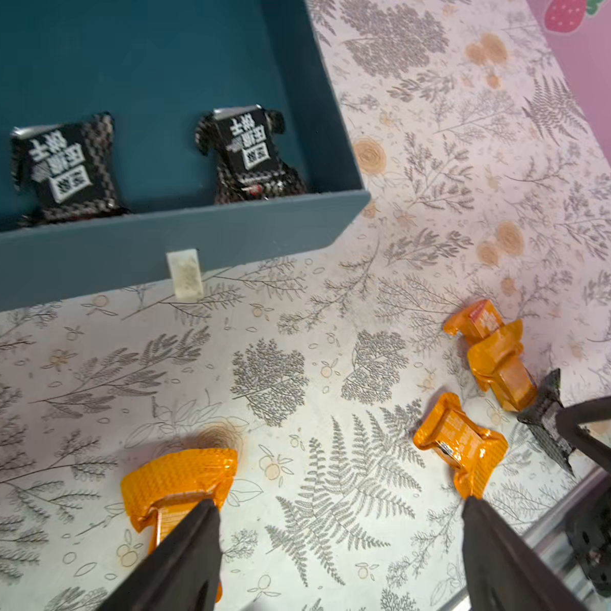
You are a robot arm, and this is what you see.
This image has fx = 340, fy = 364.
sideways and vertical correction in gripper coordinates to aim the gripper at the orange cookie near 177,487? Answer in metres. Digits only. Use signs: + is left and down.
(0.104, 0.095)
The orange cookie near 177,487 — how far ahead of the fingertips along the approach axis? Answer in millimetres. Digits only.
82
